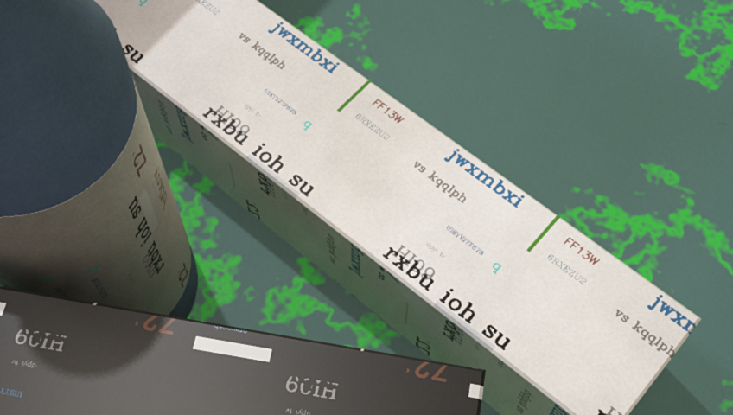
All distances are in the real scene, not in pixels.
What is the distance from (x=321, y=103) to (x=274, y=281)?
0.058m

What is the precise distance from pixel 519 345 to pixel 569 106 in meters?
0.110

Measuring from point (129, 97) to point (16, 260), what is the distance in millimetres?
49

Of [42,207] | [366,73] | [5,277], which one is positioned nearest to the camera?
[42,207]

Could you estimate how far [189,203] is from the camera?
0.330 m

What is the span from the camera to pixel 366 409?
8.56 inches

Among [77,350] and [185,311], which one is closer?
[77,350]

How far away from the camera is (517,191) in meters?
0.288

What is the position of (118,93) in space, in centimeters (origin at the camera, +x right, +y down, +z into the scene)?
(-5.2, -2.4, 21.6)

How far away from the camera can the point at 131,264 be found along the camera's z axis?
0.850ft

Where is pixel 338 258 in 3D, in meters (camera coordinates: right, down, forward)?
(-0.008, 0.015, 0.299)

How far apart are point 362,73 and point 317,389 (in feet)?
0.522

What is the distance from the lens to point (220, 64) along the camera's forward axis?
30.8cm

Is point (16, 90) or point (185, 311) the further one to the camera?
point (185, 311)

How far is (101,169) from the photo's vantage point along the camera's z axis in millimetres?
221

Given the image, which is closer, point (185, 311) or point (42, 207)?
point (42, 207)

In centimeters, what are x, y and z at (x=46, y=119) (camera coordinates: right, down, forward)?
(-6.3, -1.7, 20.1)

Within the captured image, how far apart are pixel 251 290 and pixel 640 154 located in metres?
0.135

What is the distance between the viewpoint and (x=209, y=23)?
1.034 feet

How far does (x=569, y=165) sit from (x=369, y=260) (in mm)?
90

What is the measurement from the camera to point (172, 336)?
22.5 cm

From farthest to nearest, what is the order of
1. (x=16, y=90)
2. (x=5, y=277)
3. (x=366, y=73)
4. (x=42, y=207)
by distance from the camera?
(x=366, y=73)
(x=5, y=277)
(x=42, y=207)
(x=16, y=90)

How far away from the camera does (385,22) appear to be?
0.364 meters
